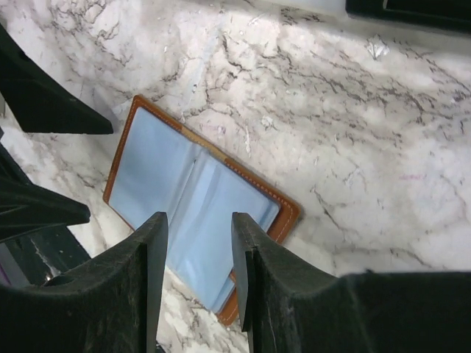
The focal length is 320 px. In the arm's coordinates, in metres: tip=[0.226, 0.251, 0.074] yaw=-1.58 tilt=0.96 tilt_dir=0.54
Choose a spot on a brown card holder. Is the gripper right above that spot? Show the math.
Brown card holder: at (287, 216)
Spot straight below the gripper: (254, 201)
Gap right in the picture ≈ 0.019 m
Gap up in the picture ≈ -0.008 m
Picture right, in the arm's axes = (cos(yaw), sin(yaw)) = (cos(-1.58), sin(-1.58)) = (-0.009, -1.000)
Picture up, in the arm's axes = (-sin(yaw), cos(yaw)) = (1.000, -0.009)
Move = gap right × picture right + gap up × picture up = 0.019 × (-0.009, -1.000) + (-0.008) × (1.000, -0.009) = (-0.008, -0.019) m
Goal = tip + move = (0.226, 0.251) + (-0.008, -0.019) = (0.218, 0.232) m
Length of the move = √((-0.008)² + (-0.019)²) = 0.021 m
Lined up (within 0.02 m)? 0.021 ≥ 0.02, so no
